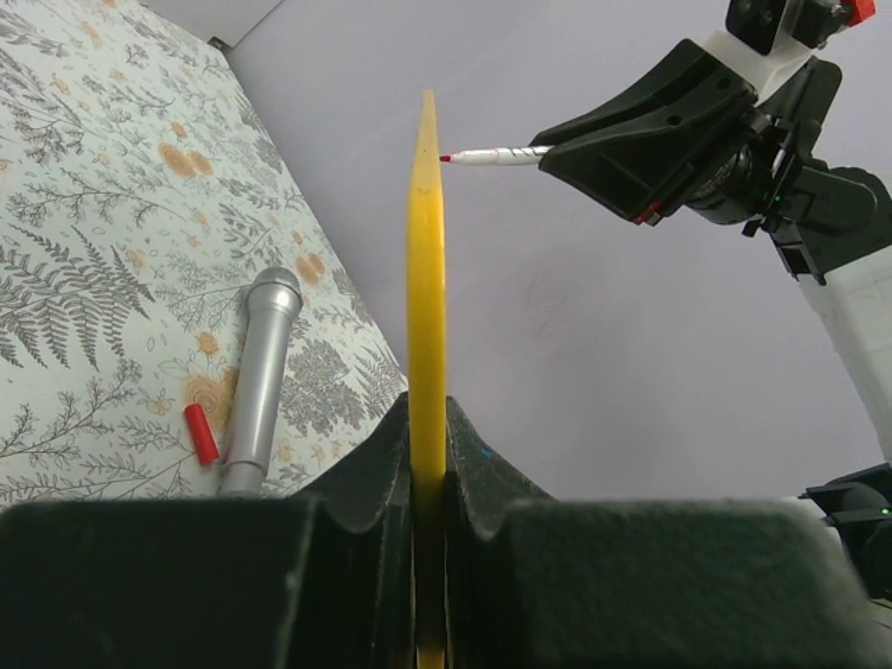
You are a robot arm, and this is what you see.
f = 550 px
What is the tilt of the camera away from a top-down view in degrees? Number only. 75
